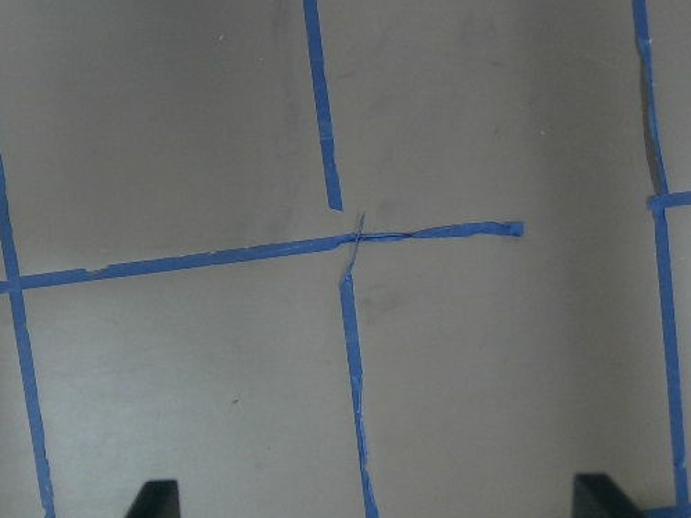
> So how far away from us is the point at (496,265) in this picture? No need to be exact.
48cm.
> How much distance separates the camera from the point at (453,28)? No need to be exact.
47cm.
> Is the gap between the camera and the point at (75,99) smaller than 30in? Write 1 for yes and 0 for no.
1
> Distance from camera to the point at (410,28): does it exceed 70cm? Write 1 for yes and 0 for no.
0
